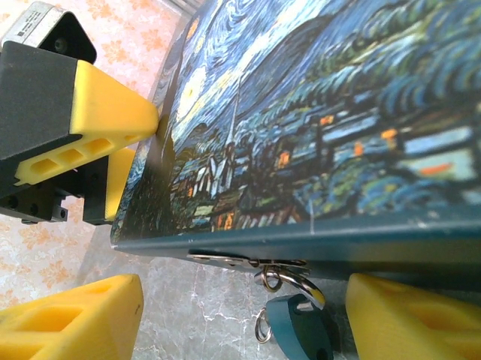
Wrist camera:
lateral correction for the padlock at 300,340: right
Camera frame vertical offset sign from the gripper's centerline for the padlock at 300,340: down
